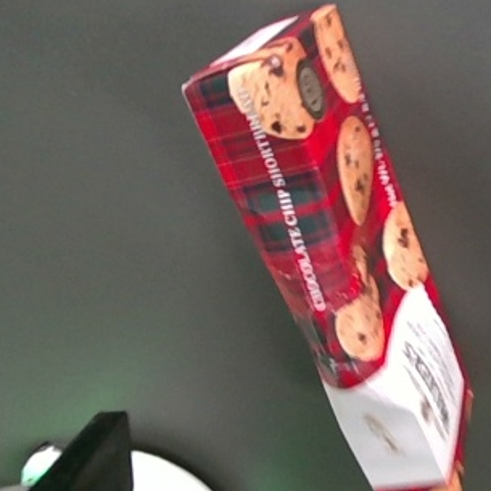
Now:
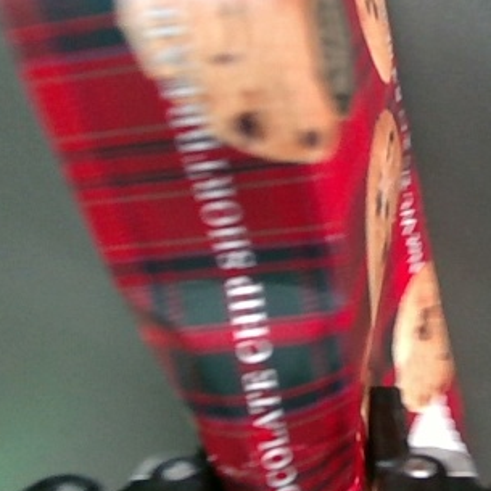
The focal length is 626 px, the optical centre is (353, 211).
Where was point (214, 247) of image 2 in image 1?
[271, 177]
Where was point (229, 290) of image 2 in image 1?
[278, 195]
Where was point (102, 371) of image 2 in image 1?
[198, 291]
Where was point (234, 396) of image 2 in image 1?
[285, 240]
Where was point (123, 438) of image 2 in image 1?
[211, 338]
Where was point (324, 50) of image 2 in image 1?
[307, 95]
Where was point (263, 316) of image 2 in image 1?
[291, 205]
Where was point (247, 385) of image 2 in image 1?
[289, 235]
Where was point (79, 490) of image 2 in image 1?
on the gripper
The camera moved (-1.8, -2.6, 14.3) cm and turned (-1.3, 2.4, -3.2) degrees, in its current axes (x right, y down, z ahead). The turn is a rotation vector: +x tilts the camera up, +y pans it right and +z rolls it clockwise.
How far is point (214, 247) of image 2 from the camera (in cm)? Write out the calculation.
Match in image 1: (271, 177)
Lens distortion: small
Corrected for the turn = (271, 177) rotated by (1.3, -2.4, 3.2) degrees = (246, 157)
Shift in y = 157 - 247 = -90 px
Pixels from centre = 157 - 211 = -54 px
Depth = (focal length · move down - pixels from centre · move ahead) / shift = (626 · (-2.6) - (-54) · 14.3) / (-90) = (-1627.6 - (-772.2)) / (-90) = -855.4 / (-90) = 9.5 cm
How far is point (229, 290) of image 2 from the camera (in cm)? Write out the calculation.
Match in image 1: (278, 195)
Lens distortion: small
Corrected for the turn = (278, 195) rotated by (1.3, -2.4, 3.2) degrees = (253, 176)
Shift in y = 176 - 290 = -114 px
Pixels from centre = 176 - 211 = -35 px
Depth = (focal length · move down - pixels from centre · move ahead) / shift = (626 · (-2.6) - (-35) · 14.3) / (-114) = (-1627.6 - (-500.5)) / (-114) = -1127.1 / (-114) = 9.9 cm
